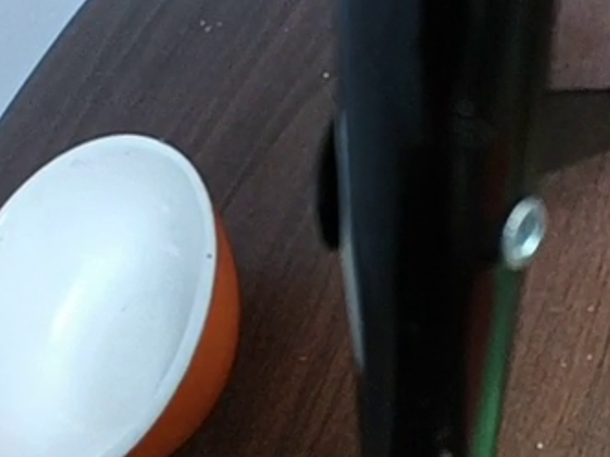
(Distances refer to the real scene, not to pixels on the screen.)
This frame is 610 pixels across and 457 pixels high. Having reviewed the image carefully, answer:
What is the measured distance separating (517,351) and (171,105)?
201 mm

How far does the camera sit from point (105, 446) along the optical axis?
0.193 meters

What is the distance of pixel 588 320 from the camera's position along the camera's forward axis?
6.36 inches

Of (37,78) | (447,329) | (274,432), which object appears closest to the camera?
(447,329)

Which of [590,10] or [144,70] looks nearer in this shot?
[590,10]

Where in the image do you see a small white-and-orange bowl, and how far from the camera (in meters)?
[85, 314], 0.222 meters

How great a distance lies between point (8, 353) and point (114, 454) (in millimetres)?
85

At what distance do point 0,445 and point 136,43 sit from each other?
23.9 cm

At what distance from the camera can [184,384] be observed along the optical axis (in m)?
0.149

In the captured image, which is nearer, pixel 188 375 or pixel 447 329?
pixel 447 329

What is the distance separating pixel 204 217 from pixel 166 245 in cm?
5.4

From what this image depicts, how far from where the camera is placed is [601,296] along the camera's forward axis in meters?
0.163

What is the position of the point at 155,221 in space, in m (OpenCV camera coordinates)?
(-0.052, -0.002, 0.210)

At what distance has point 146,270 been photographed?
0.726 ft

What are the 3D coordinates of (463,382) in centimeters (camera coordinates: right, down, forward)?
(1.4, 1.4, 5.5)

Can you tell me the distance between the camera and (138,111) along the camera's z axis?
0.995ft

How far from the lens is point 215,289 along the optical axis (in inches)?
6.17

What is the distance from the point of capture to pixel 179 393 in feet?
0.486
